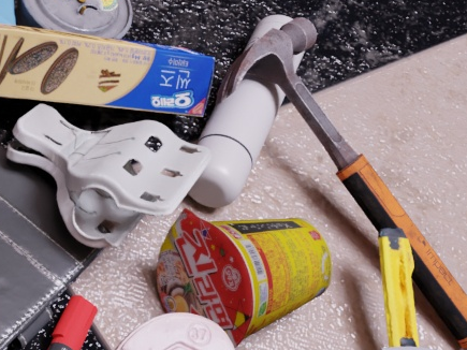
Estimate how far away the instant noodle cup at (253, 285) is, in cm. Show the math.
Edges: (155, 272), (331, 272)
Physical span parallel to the image plane ~ 13.5 cm
Apparent span = 331 - 155 = 176 px
Focal length ~ 990 px
Depth = focal length * physical span / apparent span = 990 * 13.5 / 176 = 75.9 cm
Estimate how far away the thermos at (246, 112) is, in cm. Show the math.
Edges: (288, 16), (201, 205)
Physical span parallel to the image plane ~ 18.6 cm
Apparent span = sqrt((288 - 201)**2 + (205 - 16)**2) = 208 px
Depth = focal length * physical span / apparent span = 990 * 18.6 / 208 = 88.5 cm
